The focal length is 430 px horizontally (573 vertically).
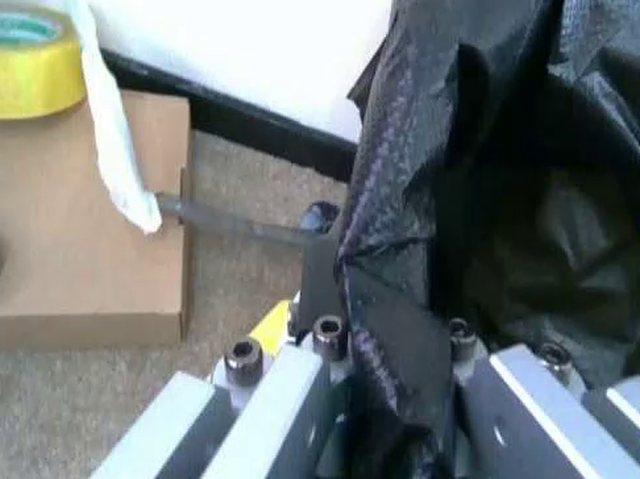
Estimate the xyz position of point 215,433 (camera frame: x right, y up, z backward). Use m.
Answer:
(-0.019, -0.027, -0.080)

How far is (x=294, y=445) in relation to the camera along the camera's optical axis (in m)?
0.073

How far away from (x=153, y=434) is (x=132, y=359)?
354 mm

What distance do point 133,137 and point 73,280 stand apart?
11.9 cm

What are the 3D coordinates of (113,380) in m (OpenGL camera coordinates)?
(-0.180, -0.093, -0.380)

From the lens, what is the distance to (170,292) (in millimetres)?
369

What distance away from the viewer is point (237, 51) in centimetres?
43.3

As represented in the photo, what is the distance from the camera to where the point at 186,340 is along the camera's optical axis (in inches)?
16.18

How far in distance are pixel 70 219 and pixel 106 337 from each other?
0.269 ft

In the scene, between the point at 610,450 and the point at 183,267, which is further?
the point at 183,267

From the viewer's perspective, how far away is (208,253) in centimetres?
45.1

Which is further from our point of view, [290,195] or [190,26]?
[290,195]

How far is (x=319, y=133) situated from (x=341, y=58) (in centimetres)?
8.5

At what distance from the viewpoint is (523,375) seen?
7.7cm

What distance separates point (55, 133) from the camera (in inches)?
15.46

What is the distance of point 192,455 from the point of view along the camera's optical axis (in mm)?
74

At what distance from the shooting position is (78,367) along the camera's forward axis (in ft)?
1.235

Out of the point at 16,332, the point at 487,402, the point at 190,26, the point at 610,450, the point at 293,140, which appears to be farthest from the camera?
the point at 293,140

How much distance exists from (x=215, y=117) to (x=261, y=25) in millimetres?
114

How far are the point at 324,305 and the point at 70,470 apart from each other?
33.8cm

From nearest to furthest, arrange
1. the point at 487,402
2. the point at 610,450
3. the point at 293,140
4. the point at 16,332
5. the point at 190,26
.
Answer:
the point at 610,450 < the point at 487,402 < the point at 16,332 < the point at 190,26 < the point at 293,140

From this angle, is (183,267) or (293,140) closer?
(183,267)

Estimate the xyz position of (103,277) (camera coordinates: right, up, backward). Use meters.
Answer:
(-0.179, -0.023, -0.358)
